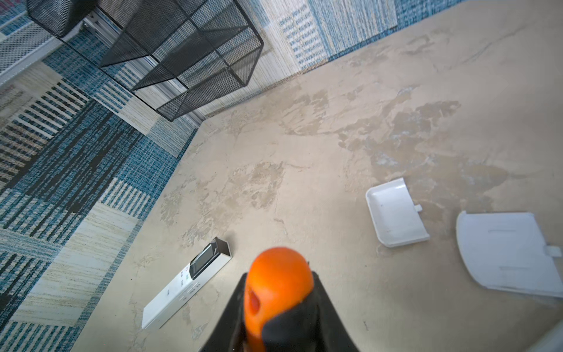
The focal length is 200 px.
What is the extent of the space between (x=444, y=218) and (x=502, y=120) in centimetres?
10.1

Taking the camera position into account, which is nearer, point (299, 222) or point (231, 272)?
point (299, 222)

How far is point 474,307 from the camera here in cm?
13.0

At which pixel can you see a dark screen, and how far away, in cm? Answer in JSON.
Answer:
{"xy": [203, 260], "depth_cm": 26.8}

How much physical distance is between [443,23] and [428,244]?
296mm

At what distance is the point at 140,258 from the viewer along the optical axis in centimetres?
42.9

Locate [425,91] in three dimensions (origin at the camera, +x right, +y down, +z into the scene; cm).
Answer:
(17.6, -9.2, 23.6)

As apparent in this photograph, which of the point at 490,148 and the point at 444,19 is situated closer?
the point at 490,148

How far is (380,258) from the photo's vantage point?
175mm

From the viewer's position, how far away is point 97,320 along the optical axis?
39.9 centimetres

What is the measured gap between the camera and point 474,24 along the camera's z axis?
24.5 cm

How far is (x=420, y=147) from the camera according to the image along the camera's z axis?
205mm

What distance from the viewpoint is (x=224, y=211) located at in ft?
1.123

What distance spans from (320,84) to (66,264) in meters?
0.686

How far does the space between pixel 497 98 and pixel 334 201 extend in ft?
0.581

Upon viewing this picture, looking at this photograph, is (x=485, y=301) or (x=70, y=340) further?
(x=70, y=340)

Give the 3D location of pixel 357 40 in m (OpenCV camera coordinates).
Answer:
(0.154, -0.243, 0.385)

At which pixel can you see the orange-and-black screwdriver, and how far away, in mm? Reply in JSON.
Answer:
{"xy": [275, 287], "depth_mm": 62}

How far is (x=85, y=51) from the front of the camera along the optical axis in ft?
1.699
